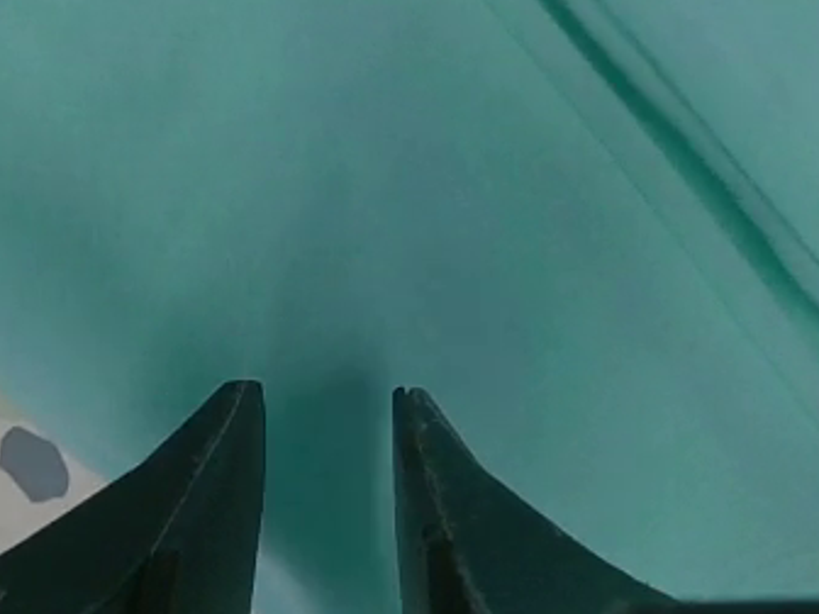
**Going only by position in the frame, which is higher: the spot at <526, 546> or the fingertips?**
the fingertips

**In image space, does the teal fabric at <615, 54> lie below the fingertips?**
nope

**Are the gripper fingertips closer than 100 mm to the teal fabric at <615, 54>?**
yep

